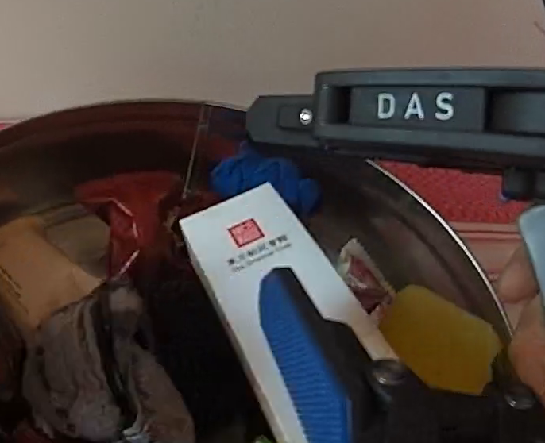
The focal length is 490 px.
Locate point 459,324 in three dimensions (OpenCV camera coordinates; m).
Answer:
(0.073, 0.040, 0.174)

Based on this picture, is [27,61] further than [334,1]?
No

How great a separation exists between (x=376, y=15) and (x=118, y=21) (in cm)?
17.1

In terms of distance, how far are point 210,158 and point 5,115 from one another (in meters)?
0.145

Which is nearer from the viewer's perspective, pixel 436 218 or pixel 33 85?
pixel 436 218

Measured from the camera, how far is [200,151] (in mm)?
243

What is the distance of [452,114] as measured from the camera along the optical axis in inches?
4.61

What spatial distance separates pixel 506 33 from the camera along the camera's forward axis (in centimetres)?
35.0

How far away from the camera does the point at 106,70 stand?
0.897ft

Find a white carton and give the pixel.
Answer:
(260, 267)

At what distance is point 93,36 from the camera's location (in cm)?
25.4

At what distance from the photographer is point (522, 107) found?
0.351 ft

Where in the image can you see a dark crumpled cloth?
[109, 371]

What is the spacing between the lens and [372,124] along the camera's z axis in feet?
0.440

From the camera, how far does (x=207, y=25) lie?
27.3 cm

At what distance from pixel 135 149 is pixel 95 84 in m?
0.082

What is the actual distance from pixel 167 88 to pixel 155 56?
2.5 cm

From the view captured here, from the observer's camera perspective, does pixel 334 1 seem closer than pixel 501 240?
Yes

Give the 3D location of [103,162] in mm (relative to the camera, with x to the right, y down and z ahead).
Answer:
(-80, -28, 220)
